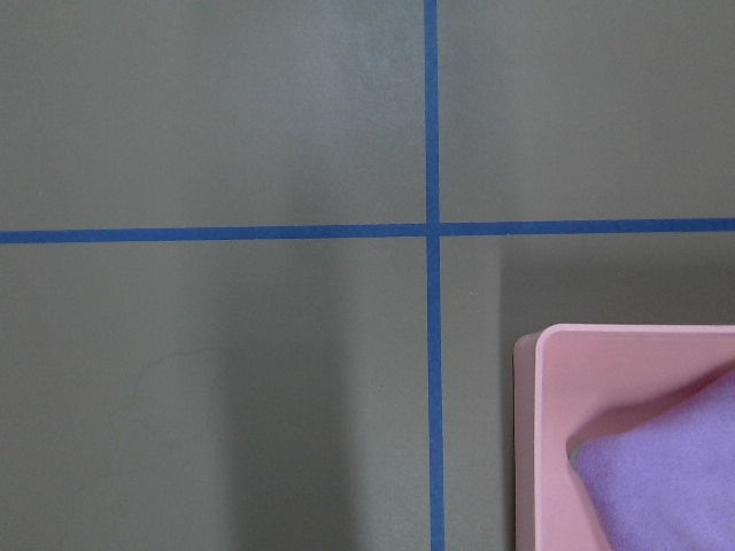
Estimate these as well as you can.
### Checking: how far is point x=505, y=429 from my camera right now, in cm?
Looks like 39.3 cm.

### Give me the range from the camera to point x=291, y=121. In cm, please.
Somewhere near 41.9 cm.

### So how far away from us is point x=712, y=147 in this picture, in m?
Somewhere near 0.400 m.

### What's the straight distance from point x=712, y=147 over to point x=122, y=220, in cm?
I get 45.8 cm.

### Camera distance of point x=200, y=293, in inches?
I'd say 16.2 in.

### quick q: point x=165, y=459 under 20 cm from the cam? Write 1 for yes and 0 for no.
0

